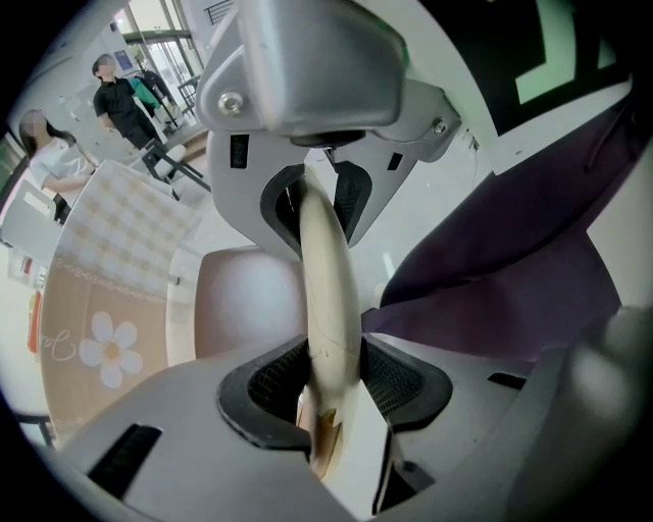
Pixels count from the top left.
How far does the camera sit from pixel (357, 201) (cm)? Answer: Maybe 8.9 centimetres.
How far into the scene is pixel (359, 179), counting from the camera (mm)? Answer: I'd estimate 76 millimetres.
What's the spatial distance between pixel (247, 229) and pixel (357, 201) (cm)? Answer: About 6.7 centimetres, straight-line.
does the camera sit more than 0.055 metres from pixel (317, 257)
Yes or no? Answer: Yes
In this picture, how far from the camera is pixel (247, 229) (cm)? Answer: 8.1 centimetres, roughly.
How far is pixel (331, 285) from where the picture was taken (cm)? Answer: Close to 8.3 centimetres.
